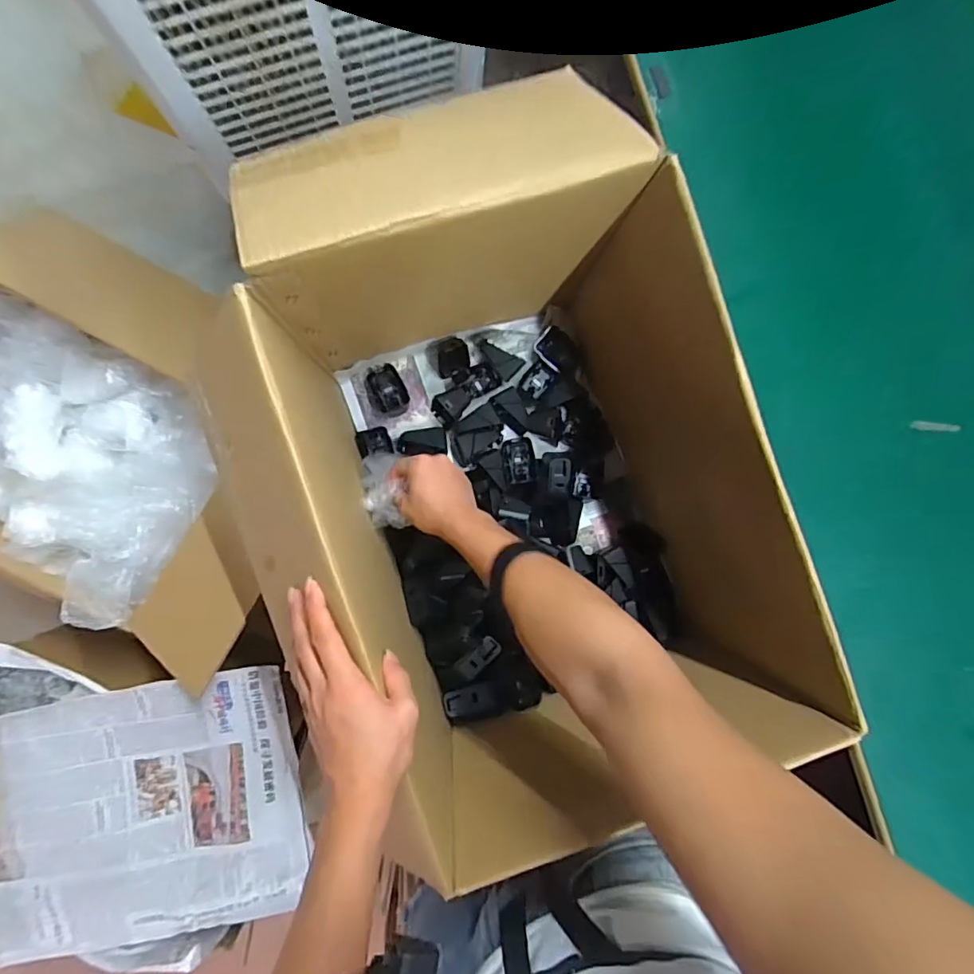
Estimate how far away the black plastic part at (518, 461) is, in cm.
80.8
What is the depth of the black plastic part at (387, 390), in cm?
77.6
